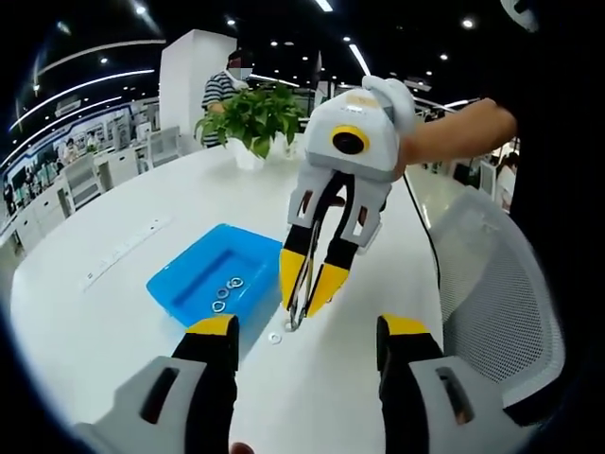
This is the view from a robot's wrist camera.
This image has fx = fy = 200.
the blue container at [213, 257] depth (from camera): 297 mm
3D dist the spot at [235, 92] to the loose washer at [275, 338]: 1602 mm
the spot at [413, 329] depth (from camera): 81 mm
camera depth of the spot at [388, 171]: 146 mm
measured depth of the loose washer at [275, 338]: 209 mm
